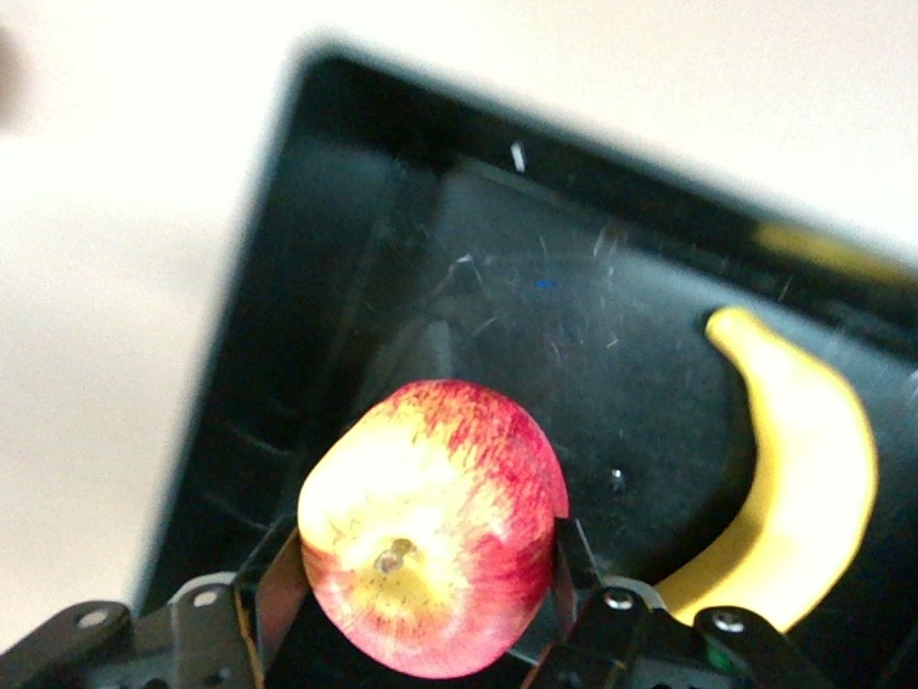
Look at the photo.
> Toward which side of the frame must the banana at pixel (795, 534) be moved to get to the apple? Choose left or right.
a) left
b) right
a
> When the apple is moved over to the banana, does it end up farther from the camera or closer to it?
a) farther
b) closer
a
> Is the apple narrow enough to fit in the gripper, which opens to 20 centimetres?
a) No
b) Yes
b
